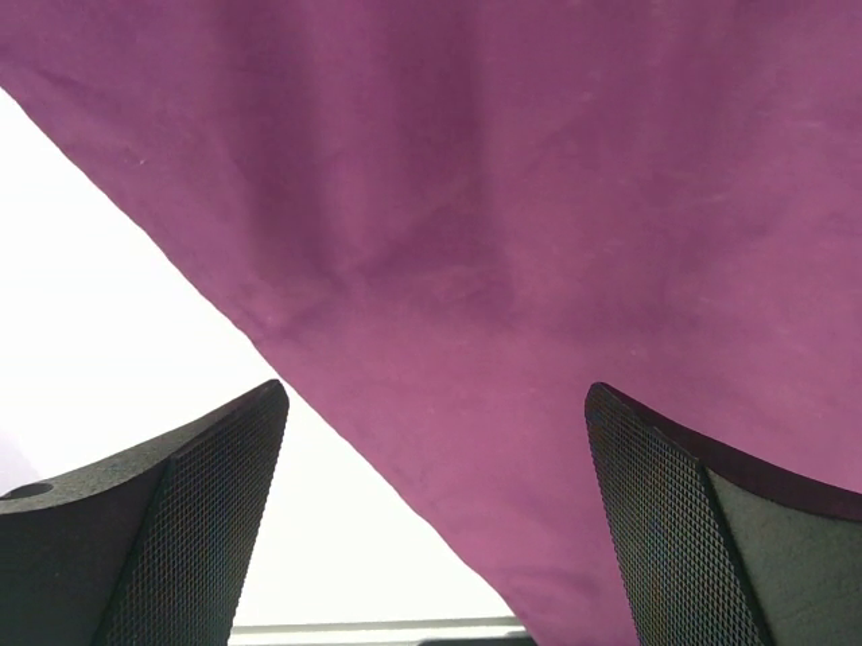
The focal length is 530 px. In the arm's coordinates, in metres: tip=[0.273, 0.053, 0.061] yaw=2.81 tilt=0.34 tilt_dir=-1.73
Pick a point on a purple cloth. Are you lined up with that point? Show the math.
Purple cloth: at (462, 211)
Where the gripper would land: (446, 313)
Gap right in the picture ≈ 0.005 m
Gap up in the picture ≈ 0.039 m
Picture right, in the arm's axes = (cos(yaw), sin(yaw)) = (cos(2.81), sin(2.81)) = (-0.946, 0.326)
Picture up, in the arm's axes = (-sin(yaw), cos(yaw)) = (-0.326, -0.946)
Move = gap right × picture right + gap up × picture up = 0.005 × (-0.946, 0.326) + 0.039 × (-0.326, -0.946) = (-0.017, -0.035) m
Goal = tip + move = (0.273, 0.053) + (-0.017, -0.035) = (0.256, 0.018) m
Length of the move = √((-0.017)² + (-0.035)²) = 0.039 m
Lined up (within 0.02 m)? 0.039 ≥ 0.02, so no
